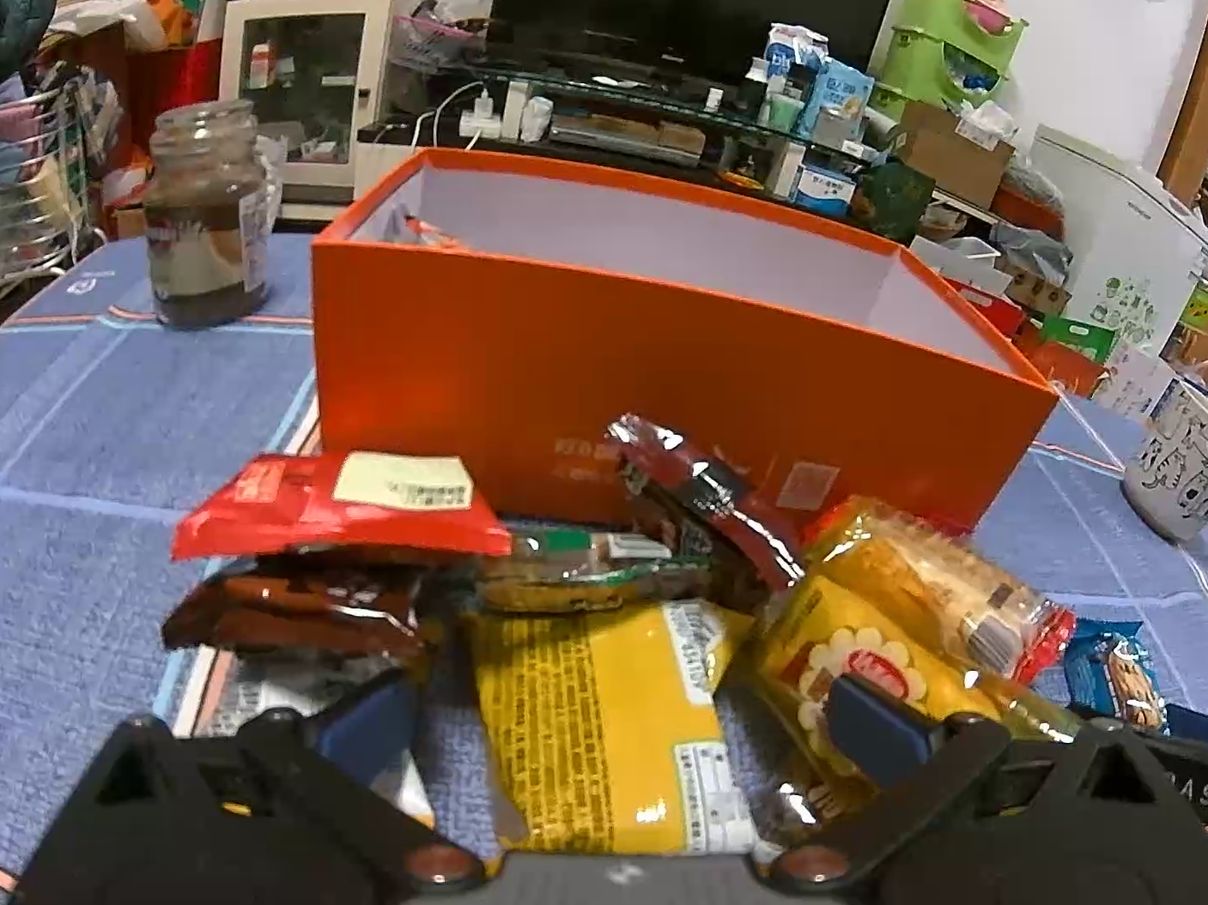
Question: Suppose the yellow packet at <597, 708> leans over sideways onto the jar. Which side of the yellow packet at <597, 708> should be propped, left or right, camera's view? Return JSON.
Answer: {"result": "left"}

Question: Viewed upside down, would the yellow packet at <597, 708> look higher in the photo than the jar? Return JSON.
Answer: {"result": "yes"}

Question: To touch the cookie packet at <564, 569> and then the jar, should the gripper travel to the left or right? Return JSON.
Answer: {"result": "left"}

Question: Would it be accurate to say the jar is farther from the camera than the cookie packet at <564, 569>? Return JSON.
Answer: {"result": "yes"}

